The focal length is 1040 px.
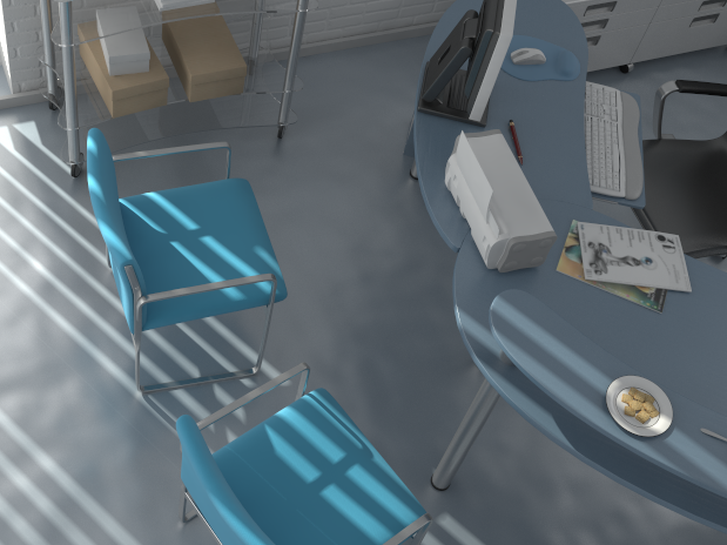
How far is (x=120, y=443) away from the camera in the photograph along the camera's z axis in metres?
3.16

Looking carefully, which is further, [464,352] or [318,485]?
[464,352]

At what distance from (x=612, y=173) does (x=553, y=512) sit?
106 cm

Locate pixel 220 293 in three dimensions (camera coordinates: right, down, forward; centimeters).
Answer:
(-42, 6, 306)

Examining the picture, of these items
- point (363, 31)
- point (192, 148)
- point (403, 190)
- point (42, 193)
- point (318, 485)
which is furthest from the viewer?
point (363, 31)

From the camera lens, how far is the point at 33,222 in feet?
11.7

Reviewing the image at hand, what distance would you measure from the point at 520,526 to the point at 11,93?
2.43m

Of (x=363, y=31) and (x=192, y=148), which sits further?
(x=363, y=31)

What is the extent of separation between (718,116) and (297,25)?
2.01 metres

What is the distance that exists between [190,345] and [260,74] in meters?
1.05

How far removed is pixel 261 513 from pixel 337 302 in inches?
41.9

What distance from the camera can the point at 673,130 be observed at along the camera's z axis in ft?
14.5

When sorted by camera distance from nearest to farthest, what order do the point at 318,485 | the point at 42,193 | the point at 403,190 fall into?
the point at 318,485
the point at 42,193
the point at 403,190

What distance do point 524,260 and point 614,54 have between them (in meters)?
1.97

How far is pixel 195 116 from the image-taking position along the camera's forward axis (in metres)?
3.83

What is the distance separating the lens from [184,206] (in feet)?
10.6

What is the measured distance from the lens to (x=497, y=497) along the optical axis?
3.29 m

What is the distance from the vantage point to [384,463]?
9.36 feet

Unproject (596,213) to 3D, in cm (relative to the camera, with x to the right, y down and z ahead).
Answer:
(67, -17, 302)

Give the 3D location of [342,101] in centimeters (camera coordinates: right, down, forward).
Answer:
(-9, -69, 418)

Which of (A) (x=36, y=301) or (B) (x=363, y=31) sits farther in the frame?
(B) (x=363, y=31)

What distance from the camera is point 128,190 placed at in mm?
3727

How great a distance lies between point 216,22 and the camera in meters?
3.70
